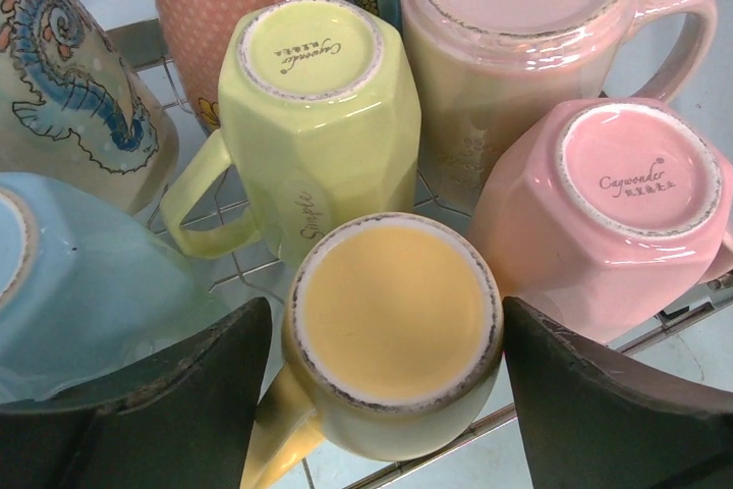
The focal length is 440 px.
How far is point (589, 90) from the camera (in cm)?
16.0
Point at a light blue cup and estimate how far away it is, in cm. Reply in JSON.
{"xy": [82, 295], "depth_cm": 11.8}
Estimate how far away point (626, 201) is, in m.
0.121
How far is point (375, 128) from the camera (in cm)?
14.2
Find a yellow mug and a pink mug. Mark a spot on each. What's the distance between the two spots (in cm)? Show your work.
Yellow mug: at (382, 384), depth ≈ 10.6 cm
Pink mug: at (598, 231), depth ≈ 11.7 cm
Gap in the image plane ≈ 6.9 cm
Depth gap = 11.7 - 10.6 = 1.1 cm
Distance = √(gap in the image plane² + depth gap²) = √(6.9² + 1.1²) = 7.0 cm
